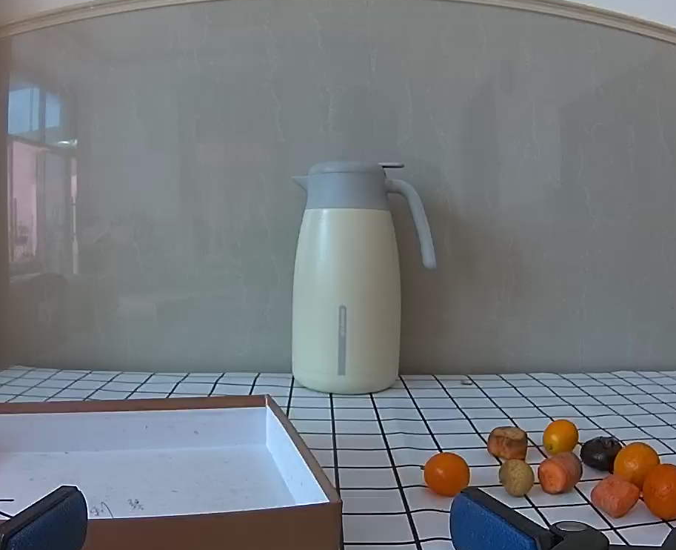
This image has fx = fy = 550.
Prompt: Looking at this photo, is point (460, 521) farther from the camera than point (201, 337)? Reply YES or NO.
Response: NO.

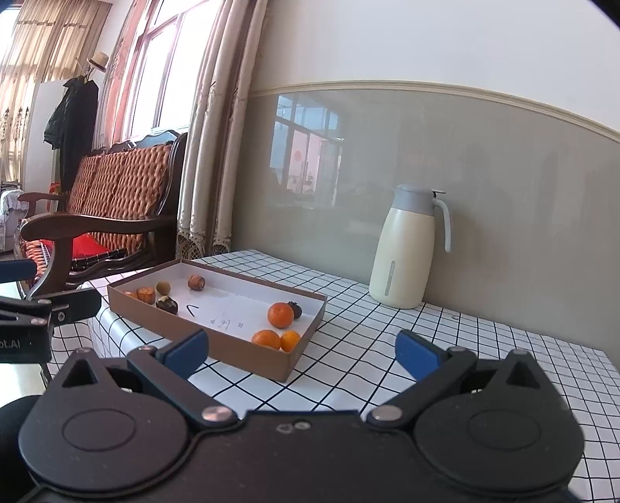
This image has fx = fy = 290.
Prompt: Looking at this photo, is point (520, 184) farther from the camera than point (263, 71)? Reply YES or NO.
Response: NO.

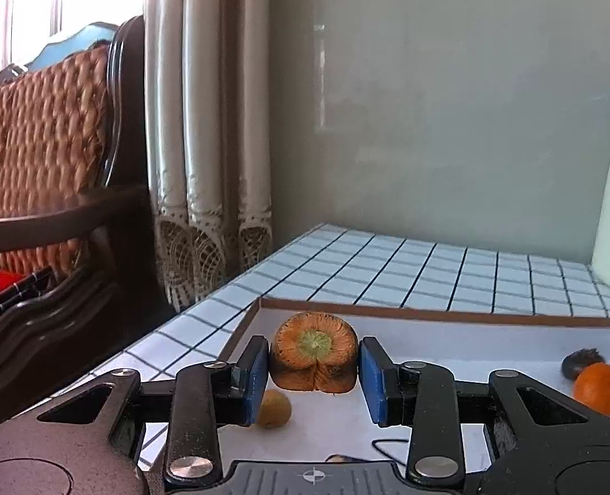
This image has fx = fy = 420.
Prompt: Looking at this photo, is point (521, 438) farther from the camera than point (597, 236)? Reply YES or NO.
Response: NO.

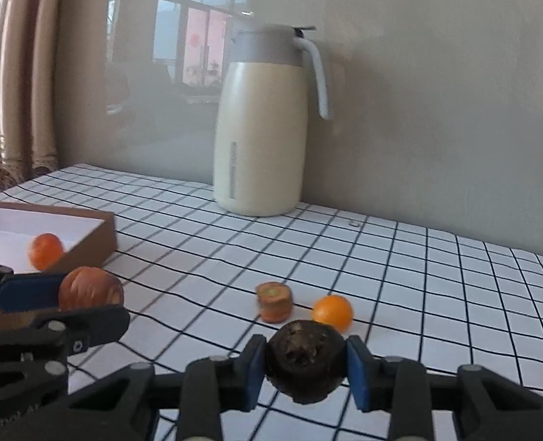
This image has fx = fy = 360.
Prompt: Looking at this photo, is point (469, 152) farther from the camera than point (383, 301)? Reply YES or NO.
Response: YES.

